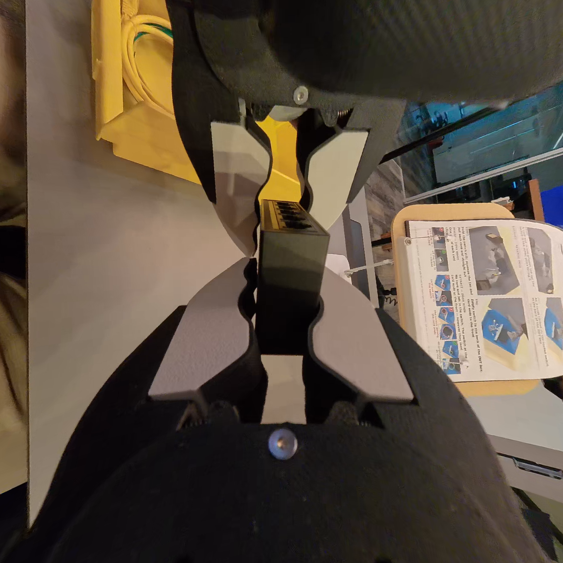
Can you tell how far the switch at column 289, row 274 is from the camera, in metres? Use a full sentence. Measured from the camera, the switch at column 289, row 274 is 0.083 metres away.
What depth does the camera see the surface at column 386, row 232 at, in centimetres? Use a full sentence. From the lens, the surface at column 386, row 232 is about 304.6 centimetres away.
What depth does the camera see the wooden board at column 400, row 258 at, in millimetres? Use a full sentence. The depth of the wooden board at column 400, row 258 is 415 millimetres.
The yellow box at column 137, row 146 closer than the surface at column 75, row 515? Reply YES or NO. NO
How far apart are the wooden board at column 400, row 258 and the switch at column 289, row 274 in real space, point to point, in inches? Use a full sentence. Taking depth into account, the wooden board at column 400, row 258 and the switch at column 289, row 274 are 15.5 inches apart.
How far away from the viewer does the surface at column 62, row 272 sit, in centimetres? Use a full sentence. The distance from the camera to the surface at column 62, row 272 is 20.8 centimetres.
